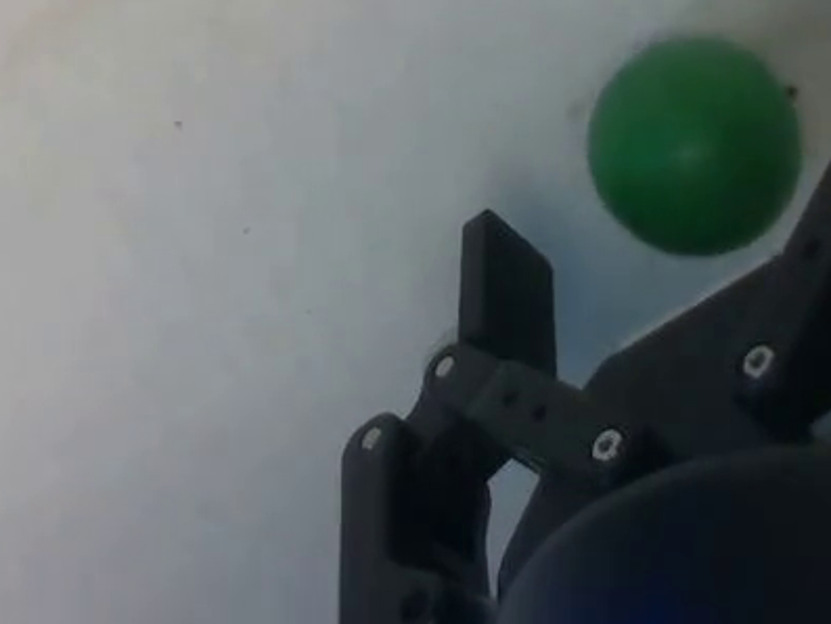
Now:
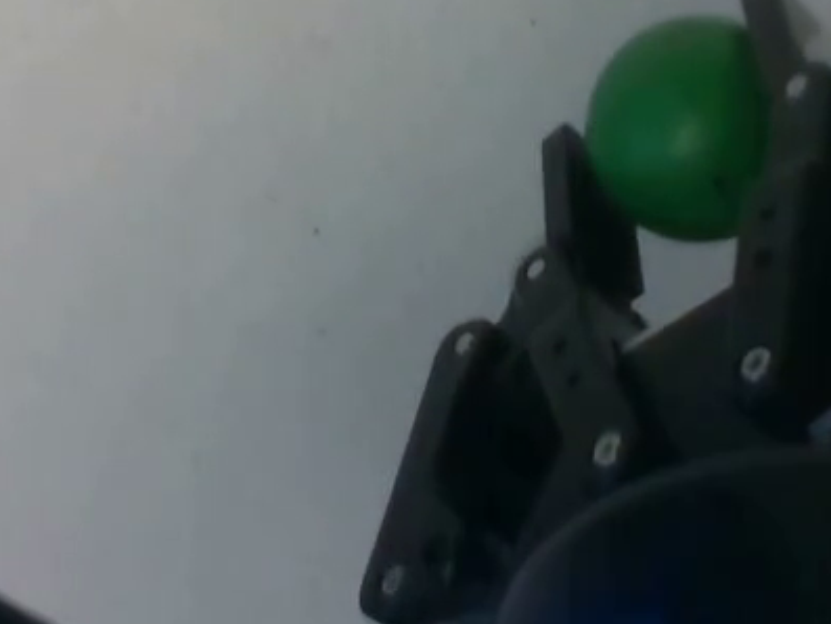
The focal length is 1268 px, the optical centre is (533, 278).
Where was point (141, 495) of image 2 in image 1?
out of view
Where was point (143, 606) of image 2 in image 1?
out of view
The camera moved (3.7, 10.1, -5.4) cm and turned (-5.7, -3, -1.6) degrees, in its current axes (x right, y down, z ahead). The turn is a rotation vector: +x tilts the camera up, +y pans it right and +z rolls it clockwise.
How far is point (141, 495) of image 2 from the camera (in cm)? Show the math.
Same point in image 1: out of view, so can't triangulate
Depth by eye ≈ 59.8 cm
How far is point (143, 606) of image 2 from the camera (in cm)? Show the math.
Same point in image 1: out of view, so can't triangulate
Depth by eye ≈ 66.3 cm
